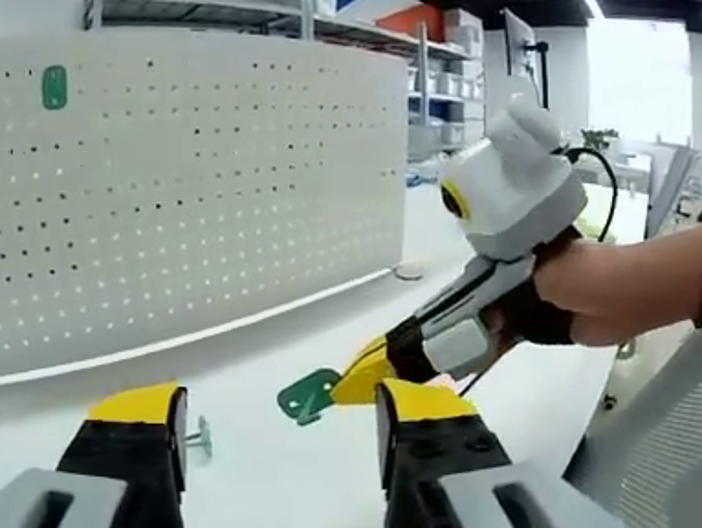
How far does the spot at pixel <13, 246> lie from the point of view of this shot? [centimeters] 27.6 cm
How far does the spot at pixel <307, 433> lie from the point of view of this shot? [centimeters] 33.2 cm
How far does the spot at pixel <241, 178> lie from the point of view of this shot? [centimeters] 43.9 cm
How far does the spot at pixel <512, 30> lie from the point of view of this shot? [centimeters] 166.1 cm
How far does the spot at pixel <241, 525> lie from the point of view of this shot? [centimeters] 23.0 cm
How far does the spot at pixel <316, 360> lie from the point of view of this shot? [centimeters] 44.1 cm
